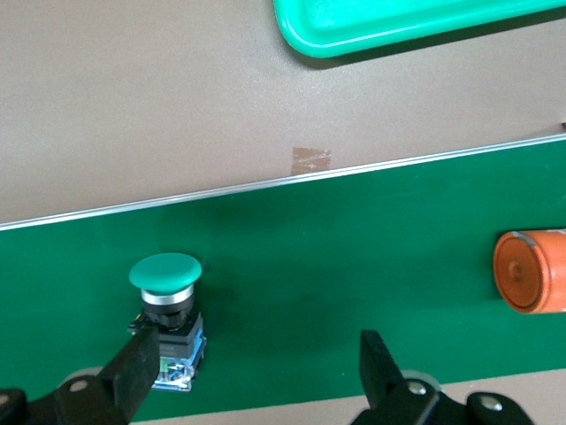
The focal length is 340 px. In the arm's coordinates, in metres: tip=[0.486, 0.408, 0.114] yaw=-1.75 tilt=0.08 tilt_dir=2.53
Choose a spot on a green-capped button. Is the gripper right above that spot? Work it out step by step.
Green-capped button: pixel (162, 274)
Spot straight below the gripper: (269, 295)
Error right in the image ≈ -0.058 m
Error up in the image ≈ 0.021 m
Image right, in the arm's axes = (cos(yaw), sin(yaw)) = (cos(-1.75), sin(-1.75)) = (-0.178, -0.984)
Image up, in the arm's axes = (-sin(yaw), cos(yaw)) = (0.984, -0.178)
Move = error right × image right + error up × image up = -0.058 × (-0.178, -0.984) + 0.021 × (0.984, -0.178) = (0.031, 0.053) m
New position = tip + move = (0.486, 0.408) + (0.031, 0.053) = (0.517, 0.461) m
Distance to move = √(0.031² + 0.053²) = 0.061 m
Lined up (within 0.02 m)? 0.061 ≥ 0.02, so no
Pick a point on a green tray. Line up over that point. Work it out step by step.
Green tray: pixel (323, 28)
Spot straight below the gripper: (269, 295)
Error right in the image ≈ 0.037 m
Error up in the image ≈ 0.172 m
Image right, in the arm's axes = (cos(yaw), sin(yaw)) = (cos(-1.75), sin(-1.75)) = (-0.178, -0.984)
Image up, in the arm's axes = (-sin(yaw), cos(yaw)) = (0.984, -0.178)
Move = error right × image right + error up × image up = 0.037 × (-0.178, -0.984) + 0.172 × (0.984, -0.178) = (0.163, -0.067) m
New position = tip + move = (0.486, 0.408) + (0.163, -0.067) = (0.649, 0.341) m
Distance to move = √(0.163² + (-0.067)²) = 0.176 m
Lined up already (within 0.02 m)? 0.176 ≥ 0.02, so no
